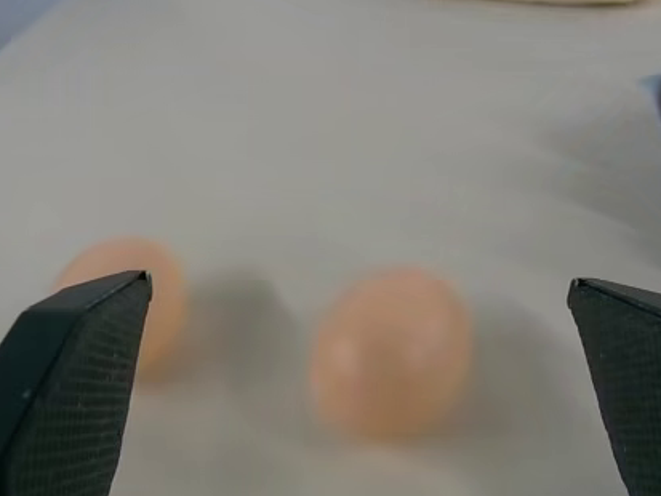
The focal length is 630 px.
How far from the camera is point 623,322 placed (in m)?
0.09

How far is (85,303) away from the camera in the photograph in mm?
79

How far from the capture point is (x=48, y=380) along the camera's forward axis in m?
0.07

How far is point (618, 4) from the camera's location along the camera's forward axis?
0.44 m

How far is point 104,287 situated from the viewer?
91mm

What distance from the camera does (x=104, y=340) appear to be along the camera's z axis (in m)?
0.08

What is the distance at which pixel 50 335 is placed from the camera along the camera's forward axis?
7.1 centimetres

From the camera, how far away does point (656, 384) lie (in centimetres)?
7.9

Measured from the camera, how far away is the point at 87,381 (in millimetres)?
74
